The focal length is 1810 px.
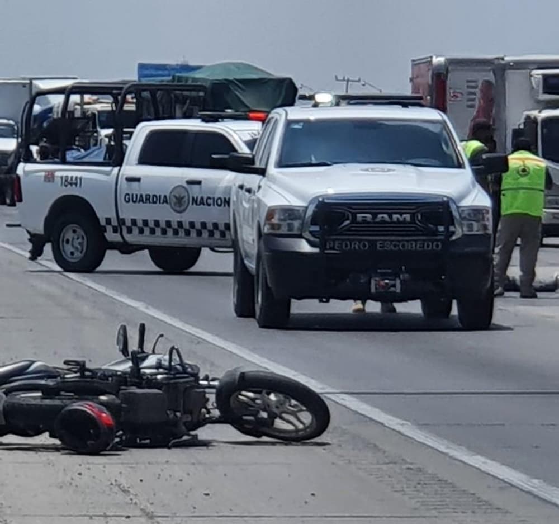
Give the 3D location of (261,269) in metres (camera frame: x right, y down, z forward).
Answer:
(-0.16, 0.07, 15.99)

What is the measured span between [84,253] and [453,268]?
8493mm

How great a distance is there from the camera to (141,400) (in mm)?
9148

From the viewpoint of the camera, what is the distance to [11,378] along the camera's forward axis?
32.0 ft

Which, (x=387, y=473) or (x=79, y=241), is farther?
(x=79, y=241)

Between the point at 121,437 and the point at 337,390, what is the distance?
298cm

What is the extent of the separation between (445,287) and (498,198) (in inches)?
202

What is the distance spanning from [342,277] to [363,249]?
303 mm

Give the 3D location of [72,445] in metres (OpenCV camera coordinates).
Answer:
(-1.05, 0.93, 9.22)

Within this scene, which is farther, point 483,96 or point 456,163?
point 483,96

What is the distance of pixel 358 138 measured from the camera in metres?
16.7

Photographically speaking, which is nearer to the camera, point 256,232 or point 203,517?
point 203,517

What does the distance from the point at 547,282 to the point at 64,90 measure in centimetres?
770

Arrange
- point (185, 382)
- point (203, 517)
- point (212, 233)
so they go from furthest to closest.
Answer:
point (212, 233), point (185, 382), point (203, 517)

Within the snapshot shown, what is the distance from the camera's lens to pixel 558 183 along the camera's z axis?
2964 centimetres

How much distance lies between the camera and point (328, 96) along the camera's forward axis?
3186 cm

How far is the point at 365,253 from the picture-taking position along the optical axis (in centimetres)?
1558

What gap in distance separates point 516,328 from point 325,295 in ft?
7.21

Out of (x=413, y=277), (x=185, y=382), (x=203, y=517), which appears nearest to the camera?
(x=203, y=517)

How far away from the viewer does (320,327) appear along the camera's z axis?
16.4 metres

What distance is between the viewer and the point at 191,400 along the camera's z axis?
9.45 meters

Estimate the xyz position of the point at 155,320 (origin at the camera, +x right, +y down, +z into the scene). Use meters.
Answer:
(-1.16, 0.54, 16.92)

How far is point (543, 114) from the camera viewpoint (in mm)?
30281
